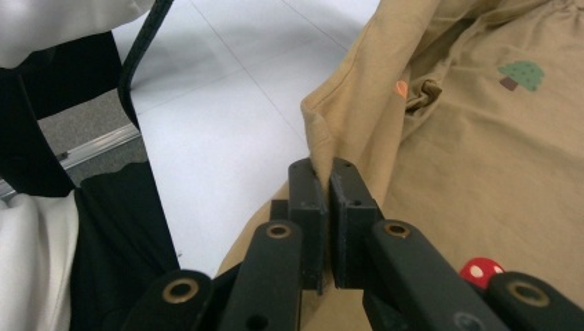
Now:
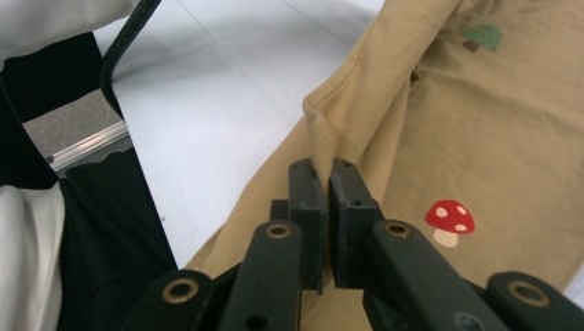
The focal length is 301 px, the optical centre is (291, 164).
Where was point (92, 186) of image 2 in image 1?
[106, 201]
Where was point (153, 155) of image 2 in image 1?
[171, 180]
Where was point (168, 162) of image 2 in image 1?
[186, 189]
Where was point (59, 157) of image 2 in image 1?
[74, 154]
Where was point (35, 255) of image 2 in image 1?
[46, 273]
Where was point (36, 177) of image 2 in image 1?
[51, 183]
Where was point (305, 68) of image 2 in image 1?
hidden
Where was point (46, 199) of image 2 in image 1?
[60, 210]
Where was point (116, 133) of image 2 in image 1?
[130, 132]
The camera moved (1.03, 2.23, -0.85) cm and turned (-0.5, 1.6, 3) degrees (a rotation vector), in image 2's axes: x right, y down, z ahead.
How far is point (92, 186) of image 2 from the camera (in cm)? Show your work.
Same point in image 1: (106, 201)
Lens distortion: small
Corrected for the turn = (106, 201) rotated by (0.5, -1.6, -3) degrees = (97, 209)
Shift in y = 209 - 186 = 23 px
Pixels from centre = 209 - 164 = 45 px
Depth = (focal length × move down - pixels from centre × move ahead) / shift = (301 × 2.23 - 45 × (-0.85)) / 23 = (671.23 - (-38.25)) / 23 = 709.48 / 23 = 30.8 cm
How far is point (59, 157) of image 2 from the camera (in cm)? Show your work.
Same point in image 1: (74, 154)
Lens distortion: small
Corrected for the turn = (74, 154) rotated by (0.5, -1.6, -3) degrees = (61, 163)
Shift in y = 163 - 157 = 6 px, too small to triangulate
Depth by eye ≈ 112.0 cm
